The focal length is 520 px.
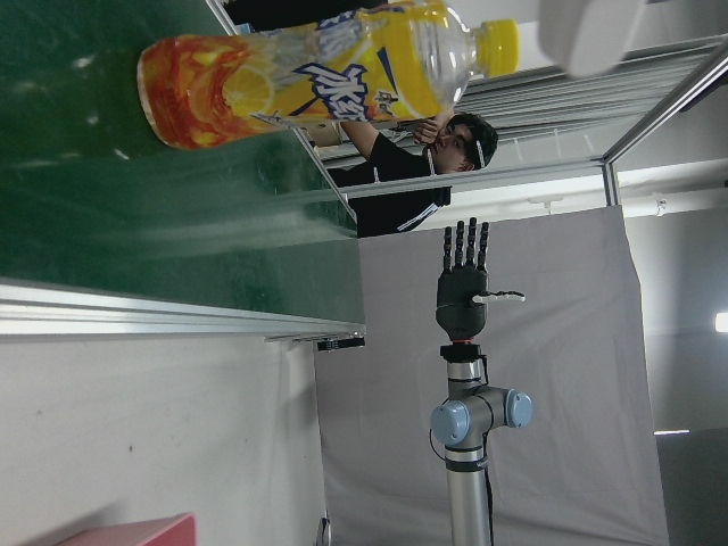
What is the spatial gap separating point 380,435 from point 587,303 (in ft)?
2.26

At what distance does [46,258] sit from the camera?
21.2 centimetres

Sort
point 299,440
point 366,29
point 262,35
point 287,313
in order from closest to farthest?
point 366,29, point 262,35, point 287,313, point 299,440

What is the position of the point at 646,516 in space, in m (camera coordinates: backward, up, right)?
(-1.388, -0.649, 0.745)

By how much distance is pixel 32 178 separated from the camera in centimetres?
20.9

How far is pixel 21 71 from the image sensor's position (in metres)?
0.21

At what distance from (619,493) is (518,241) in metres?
0.73

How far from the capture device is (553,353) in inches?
57.49

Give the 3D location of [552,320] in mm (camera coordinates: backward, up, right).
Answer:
(-1471, -134, 523)

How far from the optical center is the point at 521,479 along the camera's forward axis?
4.681 feet

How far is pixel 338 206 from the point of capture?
3.494ft

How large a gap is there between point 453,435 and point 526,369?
0.56m

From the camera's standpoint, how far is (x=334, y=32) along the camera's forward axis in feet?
0.97

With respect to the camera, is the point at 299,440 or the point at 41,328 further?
the point at 299,440

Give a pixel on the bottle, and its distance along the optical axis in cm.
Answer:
(320, 74), 30.0 cm

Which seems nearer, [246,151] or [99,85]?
[99,85]

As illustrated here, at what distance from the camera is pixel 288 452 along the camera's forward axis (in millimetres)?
1198

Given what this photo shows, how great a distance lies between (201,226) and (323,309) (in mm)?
434
